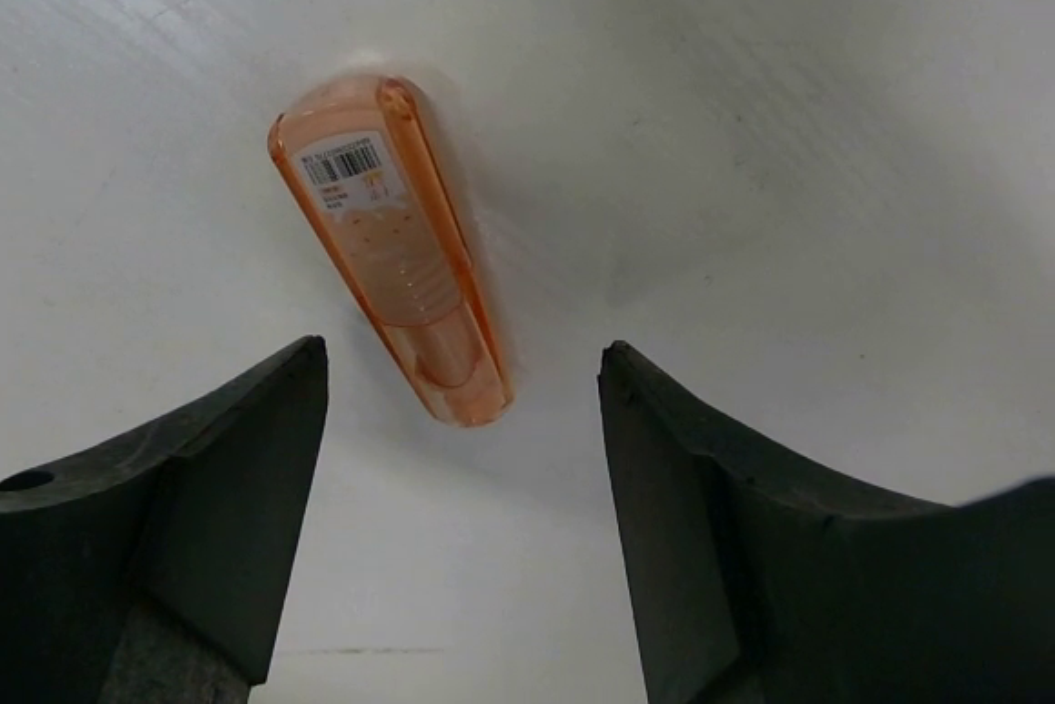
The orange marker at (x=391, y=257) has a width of 2.6 centimetres.
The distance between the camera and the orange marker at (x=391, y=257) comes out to 13.5 centimetres.
